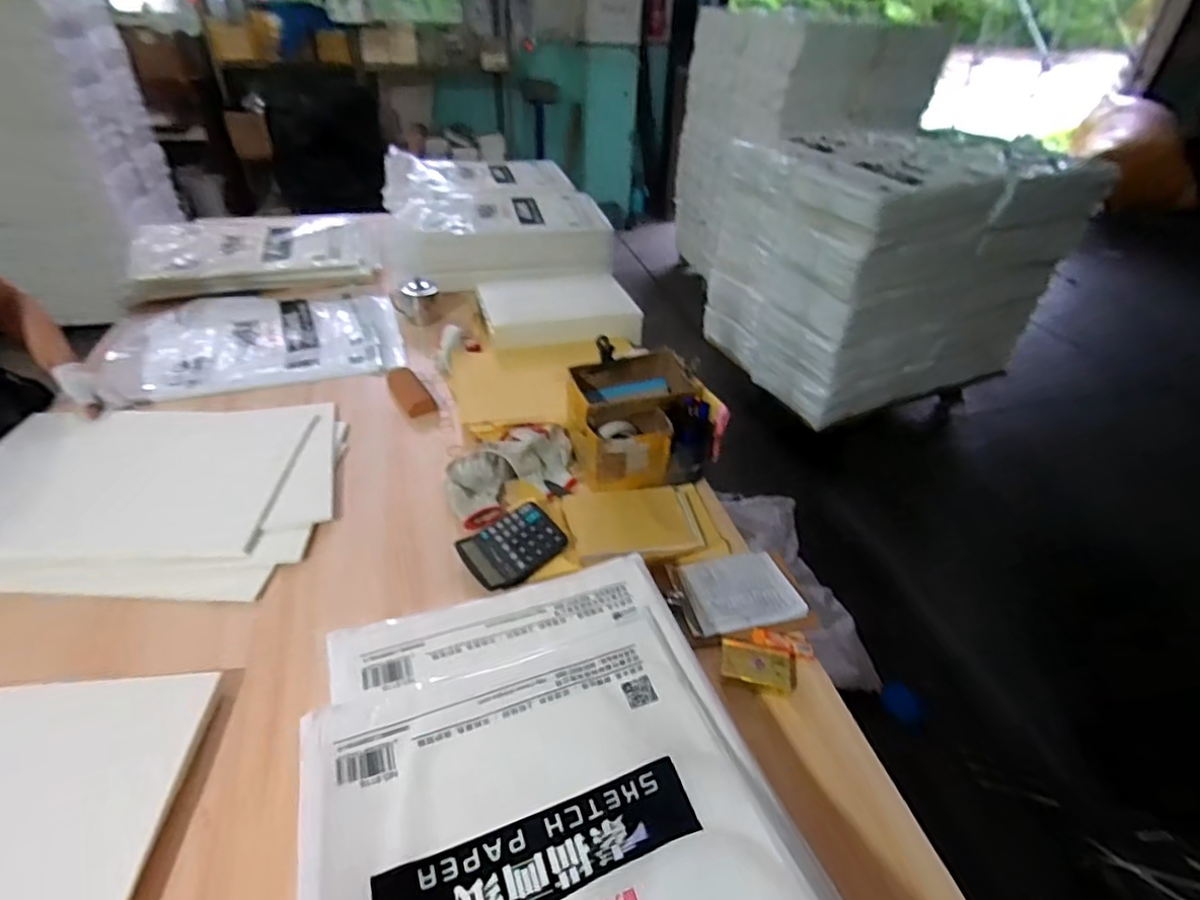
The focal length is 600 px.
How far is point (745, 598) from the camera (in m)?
0.880
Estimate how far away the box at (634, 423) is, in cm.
109.5
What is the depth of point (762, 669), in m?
0.775
